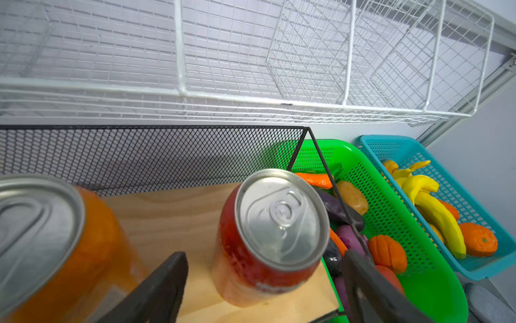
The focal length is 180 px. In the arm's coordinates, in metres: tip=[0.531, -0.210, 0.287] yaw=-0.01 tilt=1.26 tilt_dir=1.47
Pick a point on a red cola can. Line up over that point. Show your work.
Red cola can: pixel (268, 237)
Spot straight below the gripper: (259, 263)
Gap right in the picture ≈ 0.000 m
Gap up in the picture ≈ 0.006 m
Picture right, in the arm's axes = (cos(yaw), sin(yaw)) = (cos(-0.01), sin(-0.01)) = (1.000, -0.010)
Picture up, in the arm's axes = (-sin(yaw), cos(yaw)) = (0.010, 1.000)
Move = gap right * picture right + gap up * picture up = 0.000 * (1.000, -0.010) + 0.006 * (0.010, 1.000) = (0.000, 0.006) m
Target = tip + move = (0.531, -0.210) + (0.000, 0.006) = (0.531, -0.204) m
Length of the move = sqrt(0.000^2 + 0.006^2) = 0.006 m
Already lined up (within 0.02 m)? 0.006 < 0.02, so yes
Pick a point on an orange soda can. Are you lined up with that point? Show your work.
Orange soda can: pixel (56, 245)
Spot straight below the gripper: (259, 263)
Gap right in the picture ≈ -0.081 m
Gap up in the picture ≈ -0.004 m
Picture right, in the arm's axes = (cos(yaw), sin(yaw)) = (cos(-0.01), sin(-0.01)) = (1.000, -0.010)
Picture up, in the arm's axes = (-sin(yaw), cos(yaw)) = (0.010, 1.000)
Move = gap right * picture right + gap up * picture up = -0.081 * (1.000, -0.010) + (-0.004) * (0.010, 1.000) = (-0.081, -0.003) m
Target = tip + move = (0.531, -0.210) + (-0.081, -0.003) = (0.450, -0.213) m
Length of the move = sqrt((-0.081)^2 + (-0.003)^2) = 0.081 m
Lined up (within 0.02 m)? 0.081 >= 0.02, so no
